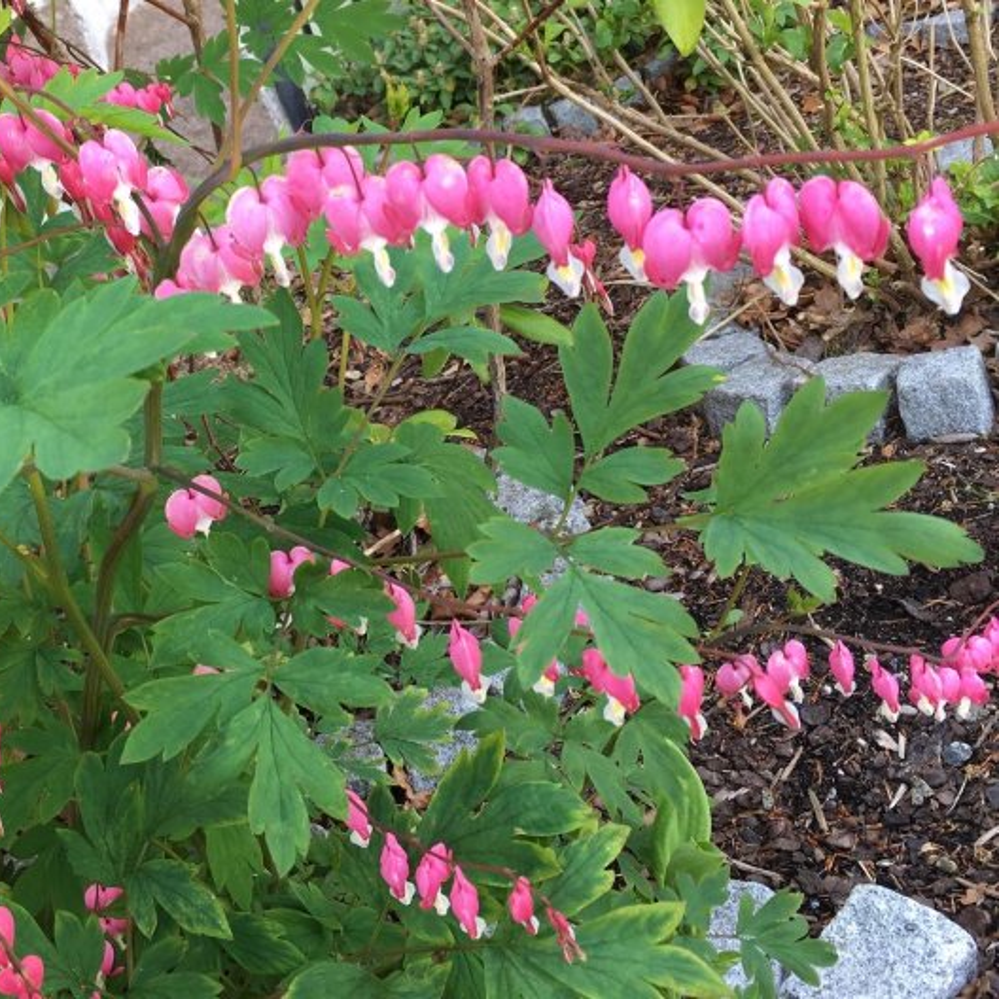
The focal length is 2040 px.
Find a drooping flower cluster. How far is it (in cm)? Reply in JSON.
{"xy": [842, 670], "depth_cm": 64.6}
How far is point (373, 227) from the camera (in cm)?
51.5
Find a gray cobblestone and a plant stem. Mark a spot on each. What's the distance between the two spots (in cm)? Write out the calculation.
Gray cobblestone: pixel (892, 952), depth: about 79.0 cm
Plant stem: pixel (69, 596), depth: about 58.0 cm
Difference in the image plane: about 32.7 cm
Depth difference = 79.0 - 58.0 = 21.0 cm
Total distance = sqrt(difference in the image plane^2 + depth difference^2) = sqrt(32.7^2 + 21.0^2) = 38.9 cm
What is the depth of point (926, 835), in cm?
85.7
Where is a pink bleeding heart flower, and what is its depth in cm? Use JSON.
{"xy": [939, 246], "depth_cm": 48.1}
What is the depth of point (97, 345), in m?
0.469
